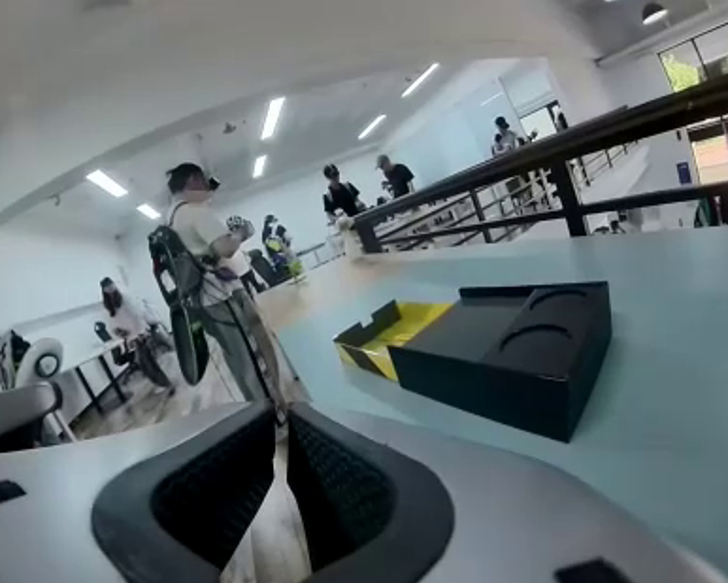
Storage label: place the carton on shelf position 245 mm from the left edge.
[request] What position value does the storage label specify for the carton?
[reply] The label specifies 245 mm from the left edge.
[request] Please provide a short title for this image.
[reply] Open Box in a Busy Workspace
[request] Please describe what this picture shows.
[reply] A tilted wide-angle view from a gripper shows an open black and yellow box on a pale blue surface, with several people standing in a bright white room behind it.
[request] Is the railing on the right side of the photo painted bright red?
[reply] No, the railing is black.
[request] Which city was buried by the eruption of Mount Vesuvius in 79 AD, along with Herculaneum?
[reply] The city of Pompeii was buried by that eruption.
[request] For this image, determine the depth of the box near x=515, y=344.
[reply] 32.0 cm.
